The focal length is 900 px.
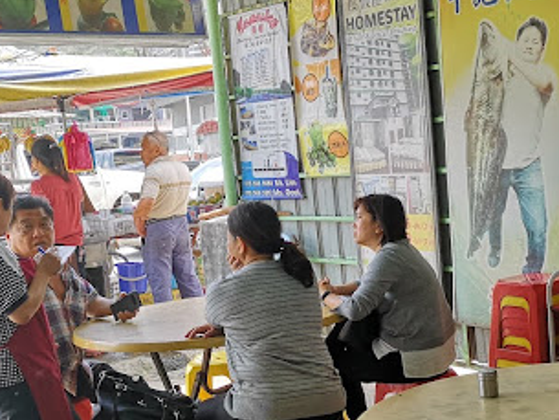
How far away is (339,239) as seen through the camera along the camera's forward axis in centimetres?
684

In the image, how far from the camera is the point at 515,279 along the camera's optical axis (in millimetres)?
4707

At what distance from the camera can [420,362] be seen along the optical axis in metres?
3.95

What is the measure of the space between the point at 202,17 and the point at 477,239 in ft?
7.61

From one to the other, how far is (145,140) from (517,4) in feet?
11.9

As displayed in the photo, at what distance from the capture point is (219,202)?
11573 millimetres

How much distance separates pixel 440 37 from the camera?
577 centimetres

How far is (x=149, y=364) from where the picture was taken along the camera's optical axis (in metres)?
7.41

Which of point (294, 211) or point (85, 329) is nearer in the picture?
point (85, 329)

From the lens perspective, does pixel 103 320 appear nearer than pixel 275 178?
Yes

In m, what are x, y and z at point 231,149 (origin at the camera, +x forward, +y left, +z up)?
(7.70, 0.39, 0.50)

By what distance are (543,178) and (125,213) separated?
8050 millimetres

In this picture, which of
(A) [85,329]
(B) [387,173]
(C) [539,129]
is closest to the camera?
(A) [85,329]

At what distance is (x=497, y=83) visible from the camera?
5488 mm

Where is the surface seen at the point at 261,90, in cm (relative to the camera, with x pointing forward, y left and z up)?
(726, 14, 94)

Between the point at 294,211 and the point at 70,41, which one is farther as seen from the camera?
the point at 294,211

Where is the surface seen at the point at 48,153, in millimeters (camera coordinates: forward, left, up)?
(7125, 1756, 427)

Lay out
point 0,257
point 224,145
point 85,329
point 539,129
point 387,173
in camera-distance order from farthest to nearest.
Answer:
point 224,145, point 387,173, point 539,129, point 85,329, point 0,257

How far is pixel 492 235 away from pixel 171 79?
5.01 m

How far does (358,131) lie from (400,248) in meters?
2.64

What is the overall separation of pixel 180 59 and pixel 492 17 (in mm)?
5482

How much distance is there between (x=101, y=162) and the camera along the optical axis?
21227mm

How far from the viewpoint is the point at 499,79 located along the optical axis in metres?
5.48
